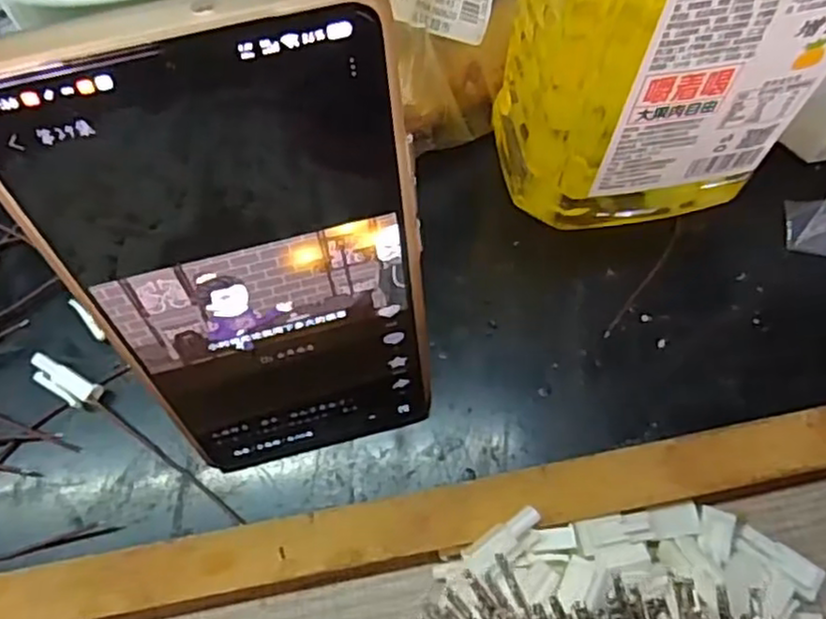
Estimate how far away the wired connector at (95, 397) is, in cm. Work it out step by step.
Edge pixels: (31, 369), (244, 520)
True span ≈ 9.1 cm
Apparent span = √((244 - 31)² + (520 - 369)²) = 261 px
Focal length ≈ 700 px
Distance from the camera = focal length × true span / apparent span = 700 × 9.1 / 261 = 24.4 cm
